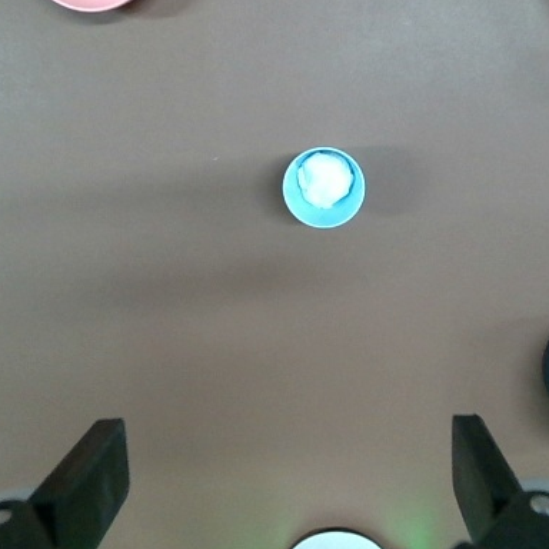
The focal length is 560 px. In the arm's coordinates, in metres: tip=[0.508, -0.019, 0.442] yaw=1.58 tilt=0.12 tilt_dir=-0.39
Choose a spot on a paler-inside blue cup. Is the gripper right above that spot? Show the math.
Paler-inside blue cup: at (325, 186)
Spot straight below the gripper: (331, 190)
Gap right in the picture ≈ -0.006 m
Gap up in the picture ≈ 0.004 m
Picture right, in the arm's axes = (cos(yaw), sin(yaw)) = (cos(1.58), sin(1.58)) = (-0.009, 1.000)
Picture up, in the arm's axes = (-sin(yaw), cos(yaw)) = (-1.000, -0.009)
Move = gap right × picture right + gap up × picture up = -0.006 × (-0.009, 1.000) + 0.004 × (-1.000, -0.009) = (-0.004, -0.006) m
Goal = tip + move = (0.508, -0.019) + (-0.004, -0.006) = (0.504, -0.025) m
Distance to move = √((-0.004)² + (-0.006)²) = 0.007 m
Lined up (within 0.02 m)? 0.007 < 0.02, so yes
